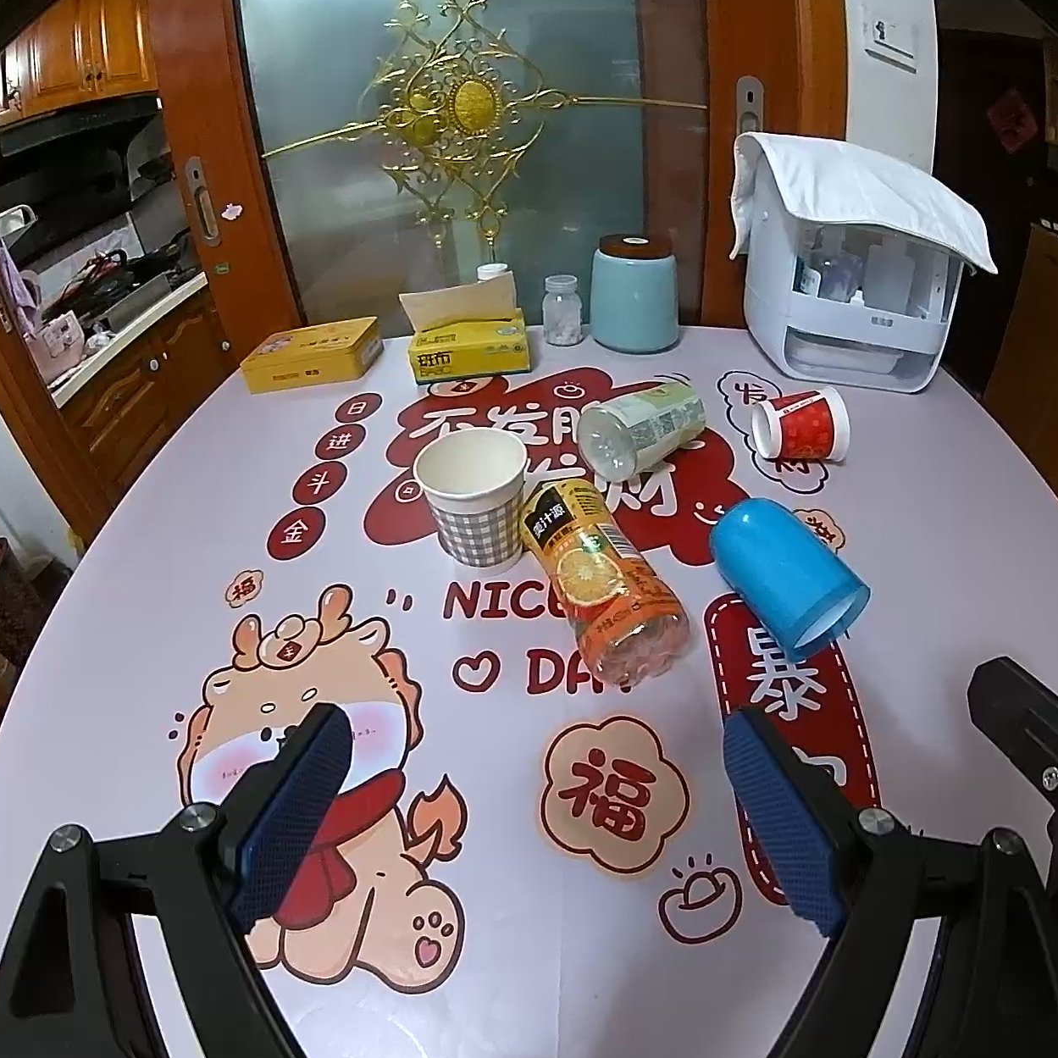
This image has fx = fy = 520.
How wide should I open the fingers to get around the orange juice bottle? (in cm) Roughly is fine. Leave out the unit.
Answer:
5
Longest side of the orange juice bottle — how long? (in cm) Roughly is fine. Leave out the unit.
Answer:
14
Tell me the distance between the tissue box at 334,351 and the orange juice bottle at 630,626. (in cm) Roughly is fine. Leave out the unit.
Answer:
52
